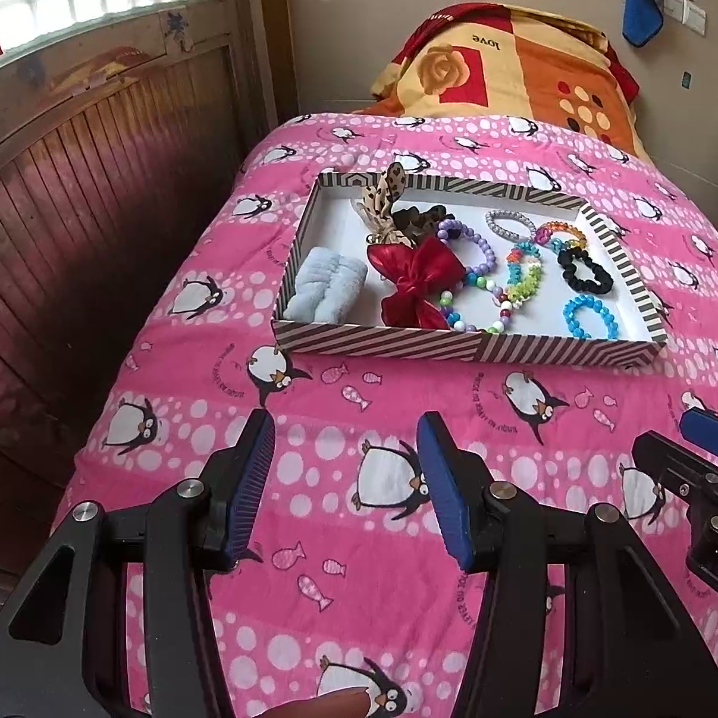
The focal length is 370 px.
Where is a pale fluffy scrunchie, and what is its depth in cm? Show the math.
Location: (330, 278)
Edges: (296, 280), (355, 300)
Span in pixels = sqrt((355 - 296)^2 + (300 - 280)^2) = 62 px
True span ≈ 4.5 cm
Distance from the camera = focal length * true span / span in pixels = 370 * 4.5 / 62 = 26.9 cm
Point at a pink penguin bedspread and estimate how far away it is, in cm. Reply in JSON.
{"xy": [347, 590], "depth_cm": 16.9}
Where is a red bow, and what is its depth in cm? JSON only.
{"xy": [426, 270], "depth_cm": 29.1}
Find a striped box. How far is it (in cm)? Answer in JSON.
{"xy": [297, 338], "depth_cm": 25.9}
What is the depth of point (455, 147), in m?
0.471
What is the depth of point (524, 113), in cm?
49.6
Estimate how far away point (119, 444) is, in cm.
22.3
